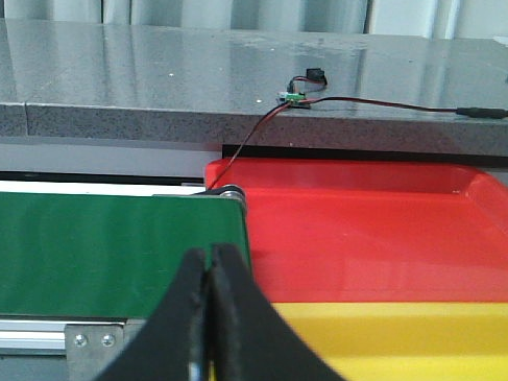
### Which way is the yellow tray located at <397, 347> from the gripper, left or right?
right

### distance from camera to the yellow tray located at <397, 347>?
about 36.0 cm

### What is the vertical displacement of the yellow tray located at <397, 347> from the gripper axis in the end effector's frame?
down: 18.6 cm

